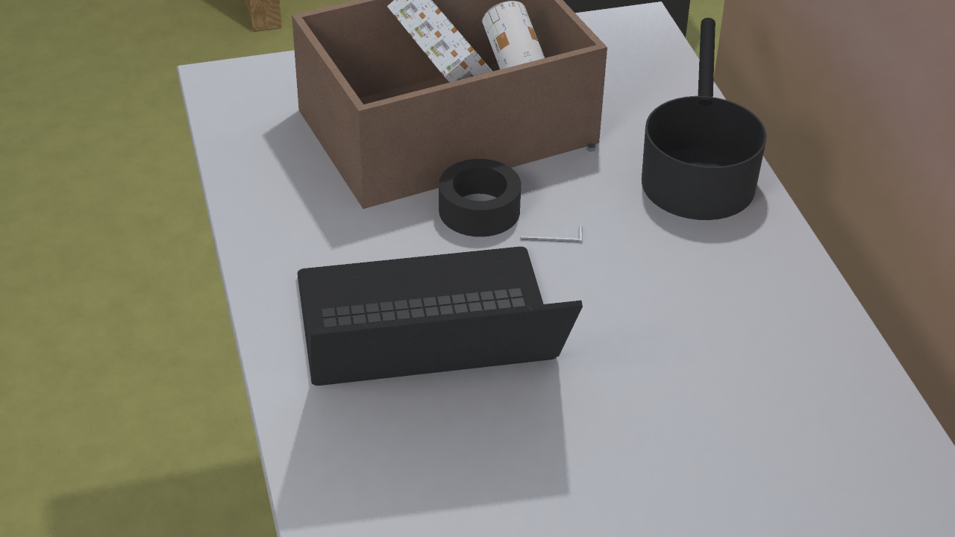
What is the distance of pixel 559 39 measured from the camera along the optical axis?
91.38 inches

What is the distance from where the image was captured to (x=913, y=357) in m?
2.21

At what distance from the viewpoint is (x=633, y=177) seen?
2260 mm

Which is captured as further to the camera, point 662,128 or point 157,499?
point 157,499

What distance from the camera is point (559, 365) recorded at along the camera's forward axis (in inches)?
77.47

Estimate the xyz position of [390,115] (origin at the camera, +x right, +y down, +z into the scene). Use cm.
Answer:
(-11.8, -20.7, 211.1)

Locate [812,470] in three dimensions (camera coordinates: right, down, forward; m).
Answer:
(0.397, 0.240, 1.843)

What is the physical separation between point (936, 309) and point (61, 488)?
1598mm

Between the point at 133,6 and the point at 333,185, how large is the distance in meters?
2.03

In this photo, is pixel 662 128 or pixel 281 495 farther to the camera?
pixel 662 128

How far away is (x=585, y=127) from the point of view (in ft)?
7.50

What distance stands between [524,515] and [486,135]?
2.094ft

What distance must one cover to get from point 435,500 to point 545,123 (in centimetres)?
67.1

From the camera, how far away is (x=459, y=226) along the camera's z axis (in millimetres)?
2150

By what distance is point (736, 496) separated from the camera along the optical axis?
1812 millimetres

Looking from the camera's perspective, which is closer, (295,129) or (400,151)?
(400,151)

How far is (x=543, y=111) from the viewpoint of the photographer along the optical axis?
87.81 inches

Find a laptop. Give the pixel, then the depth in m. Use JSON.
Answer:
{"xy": [426, 297], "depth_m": 2.039}
